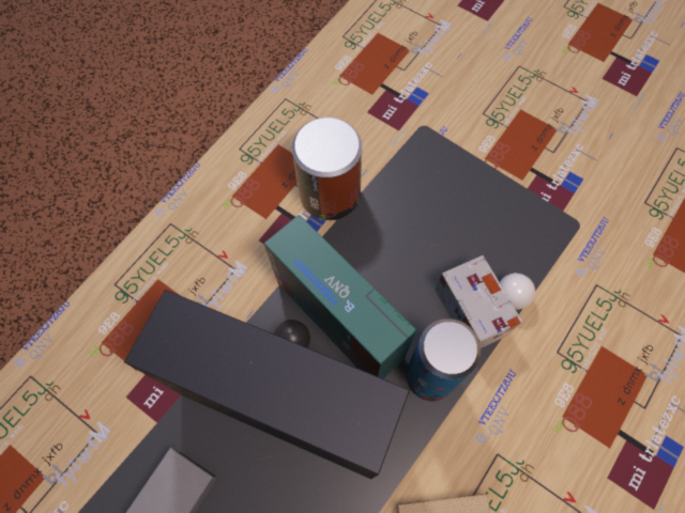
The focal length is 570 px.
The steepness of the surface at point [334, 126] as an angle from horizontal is 0°.
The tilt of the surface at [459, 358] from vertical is 90°.
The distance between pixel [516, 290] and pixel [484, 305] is 48 millimetres.
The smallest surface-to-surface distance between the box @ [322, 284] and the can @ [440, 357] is 6 millimetres.
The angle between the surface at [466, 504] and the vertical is 90°.
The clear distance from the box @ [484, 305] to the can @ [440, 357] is 24 millimetres.
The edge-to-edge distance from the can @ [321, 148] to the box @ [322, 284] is 52 millimetres.
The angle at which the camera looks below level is 68°.
